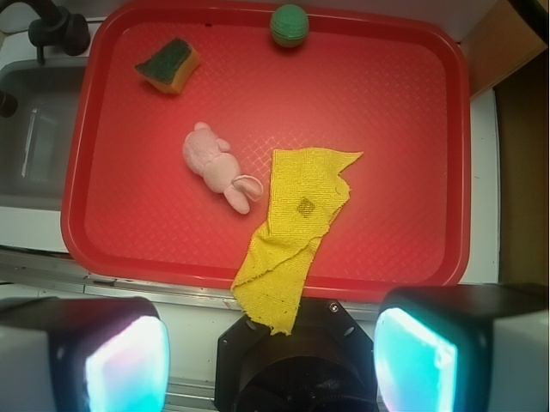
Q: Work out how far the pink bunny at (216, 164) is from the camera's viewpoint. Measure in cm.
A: 27.5 centimeters
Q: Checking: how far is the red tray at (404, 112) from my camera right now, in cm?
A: 31.1 centimeters
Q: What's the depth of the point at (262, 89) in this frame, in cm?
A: 31.2 centimeters
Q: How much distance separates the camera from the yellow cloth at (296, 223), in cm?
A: 29.2 centimeters
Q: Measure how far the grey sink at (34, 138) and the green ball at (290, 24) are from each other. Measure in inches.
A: 12.8 inches
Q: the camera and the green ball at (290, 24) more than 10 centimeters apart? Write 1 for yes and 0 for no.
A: 1
